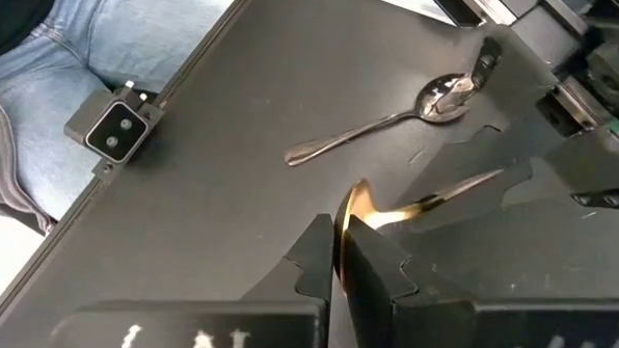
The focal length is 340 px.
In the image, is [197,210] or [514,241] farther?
[197,210]

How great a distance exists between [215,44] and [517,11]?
11.07 inches

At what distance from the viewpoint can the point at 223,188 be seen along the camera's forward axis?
0.944 ft

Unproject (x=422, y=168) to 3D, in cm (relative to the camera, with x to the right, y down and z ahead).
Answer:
(9.2, -0.4, 27.4)

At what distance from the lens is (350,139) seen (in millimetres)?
289

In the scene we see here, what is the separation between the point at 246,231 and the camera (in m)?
0.273

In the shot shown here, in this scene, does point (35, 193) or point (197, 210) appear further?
point (35, 193)

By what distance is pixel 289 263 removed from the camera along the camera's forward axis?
72 mm

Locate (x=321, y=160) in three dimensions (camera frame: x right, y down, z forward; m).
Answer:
(0.010, -0.011, 0.286)

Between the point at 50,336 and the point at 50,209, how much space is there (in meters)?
0.336

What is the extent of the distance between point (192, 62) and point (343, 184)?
0.195 metres

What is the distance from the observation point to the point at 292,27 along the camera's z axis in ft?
1.106

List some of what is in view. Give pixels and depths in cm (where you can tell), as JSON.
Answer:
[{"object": "dark shiny spoon", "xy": [434, 101], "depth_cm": 27.8}, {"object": "handle", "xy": [463, 187]}]

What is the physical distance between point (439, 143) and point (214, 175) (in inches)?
7.59

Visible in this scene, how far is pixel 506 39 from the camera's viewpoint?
0.390 ft

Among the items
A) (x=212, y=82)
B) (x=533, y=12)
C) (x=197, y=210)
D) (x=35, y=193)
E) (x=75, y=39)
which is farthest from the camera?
(x=75, y=39)

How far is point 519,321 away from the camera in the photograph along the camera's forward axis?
34mm

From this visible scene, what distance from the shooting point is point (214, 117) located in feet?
1.025
